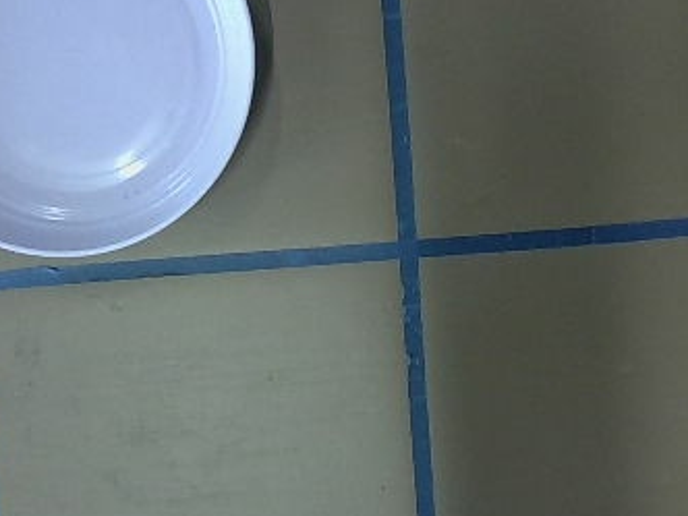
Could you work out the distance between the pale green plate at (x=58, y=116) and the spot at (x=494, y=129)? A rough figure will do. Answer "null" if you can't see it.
null
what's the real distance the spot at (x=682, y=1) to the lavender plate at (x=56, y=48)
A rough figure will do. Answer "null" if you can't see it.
The direct distance between the spot at (x=682, y=1) and the lavender plate at (x=56, y=48) works out to 32 centimeters.
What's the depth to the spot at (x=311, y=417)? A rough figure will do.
From the viewpoint of this photo, the spot at (x=311, y=417) is 52 centimeters away.
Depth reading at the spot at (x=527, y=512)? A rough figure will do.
As far as I can tell, the spot at (x=527, y=512) is 52 centimeters from the camera.
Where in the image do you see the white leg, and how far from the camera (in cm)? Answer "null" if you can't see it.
null
